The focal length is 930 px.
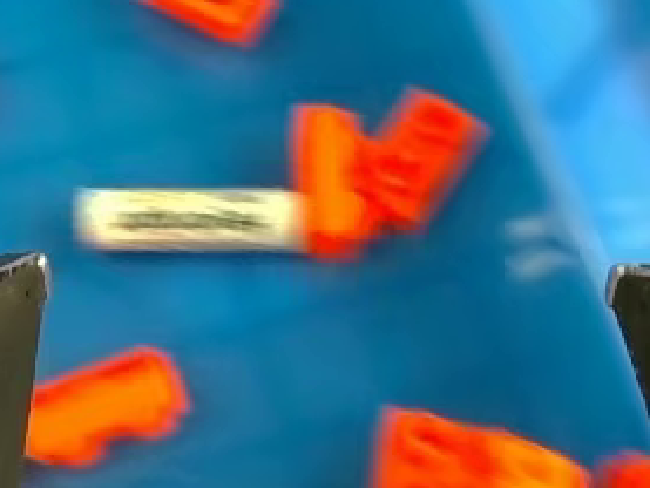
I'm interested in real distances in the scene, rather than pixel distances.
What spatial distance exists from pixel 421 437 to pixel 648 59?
0.082 meters

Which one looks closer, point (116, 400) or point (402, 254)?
point (116, 400)

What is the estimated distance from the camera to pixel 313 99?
22.0cm

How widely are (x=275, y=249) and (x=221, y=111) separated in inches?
1.47

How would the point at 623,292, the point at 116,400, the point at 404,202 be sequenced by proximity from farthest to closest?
the point at 404,202
the point at 116,400
the point at 623,292

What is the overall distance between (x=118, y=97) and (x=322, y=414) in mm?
87

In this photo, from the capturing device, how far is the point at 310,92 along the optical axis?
0.723 ft

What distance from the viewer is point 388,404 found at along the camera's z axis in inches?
7.60

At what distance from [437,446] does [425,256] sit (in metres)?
0.045

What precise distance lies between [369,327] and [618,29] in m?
0.077

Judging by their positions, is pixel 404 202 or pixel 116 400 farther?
pixel 404 202

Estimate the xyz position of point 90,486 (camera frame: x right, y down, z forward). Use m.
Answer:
(-0.046, 0.048, 0.179)

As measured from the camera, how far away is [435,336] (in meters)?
0.200

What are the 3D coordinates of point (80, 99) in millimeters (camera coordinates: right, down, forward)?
(-57, -34, 213)

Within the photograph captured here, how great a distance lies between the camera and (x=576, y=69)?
198 mm

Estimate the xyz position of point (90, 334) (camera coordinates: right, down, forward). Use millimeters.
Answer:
(-49, 19, 191)

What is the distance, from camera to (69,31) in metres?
0.220

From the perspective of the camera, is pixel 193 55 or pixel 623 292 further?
pixel 193 55

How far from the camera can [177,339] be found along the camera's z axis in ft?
0.634

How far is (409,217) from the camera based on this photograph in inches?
8.06

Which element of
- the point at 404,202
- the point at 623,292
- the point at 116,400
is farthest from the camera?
the point at 404,202

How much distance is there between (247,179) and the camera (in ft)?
0.689

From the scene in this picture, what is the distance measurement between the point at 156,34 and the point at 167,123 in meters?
0.025
